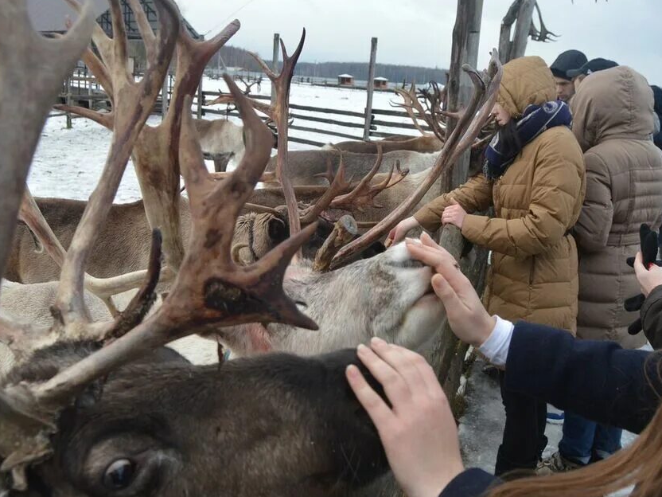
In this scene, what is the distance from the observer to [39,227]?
2.33m

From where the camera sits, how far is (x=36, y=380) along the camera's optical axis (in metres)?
1.46

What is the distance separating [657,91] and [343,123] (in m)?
11.9

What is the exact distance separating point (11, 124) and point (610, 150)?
2856 mm

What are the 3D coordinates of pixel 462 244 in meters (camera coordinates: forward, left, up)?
(3.14, -0.71, 0.02)

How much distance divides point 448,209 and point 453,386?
1131 millimetres

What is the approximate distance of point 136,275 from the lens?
2.87m

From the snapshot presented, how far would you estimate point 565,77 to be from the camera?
535cm

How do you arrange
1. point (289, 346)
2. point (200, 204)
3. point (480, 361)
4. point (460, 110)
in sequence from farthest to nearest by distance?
point (480, 361)
point (460, 110)
point (289, 346)
point (200, 204)

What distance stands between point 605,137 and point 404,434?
253cm

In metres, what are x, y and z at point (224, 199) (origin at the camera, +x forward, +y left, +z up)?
(1.37, 0.25, 0.11)

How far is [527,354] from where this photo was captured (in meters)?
1.63

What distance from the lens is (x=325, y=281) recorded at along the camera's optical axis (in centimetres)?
272

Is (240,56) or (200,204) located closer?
(200,204)

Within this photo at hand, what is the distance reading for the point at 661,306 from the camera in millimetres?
1934

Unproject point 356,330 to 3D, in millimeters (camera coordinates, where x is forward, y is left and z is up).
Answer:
(2440, -108, -343)

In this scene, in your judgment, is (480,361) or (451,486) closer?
(451,486)

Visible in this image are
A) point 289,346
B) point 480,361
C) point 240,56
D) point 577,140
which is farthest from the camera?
point 240,56

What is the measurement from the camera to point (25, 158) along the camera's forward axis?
990mm

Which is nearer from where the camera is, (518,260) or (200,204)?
(200,204)

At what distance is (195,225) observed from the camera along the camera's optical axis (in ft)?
4.57

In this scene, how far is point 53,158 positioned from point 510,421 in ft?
43.0

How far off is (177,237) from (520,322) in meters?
1.27
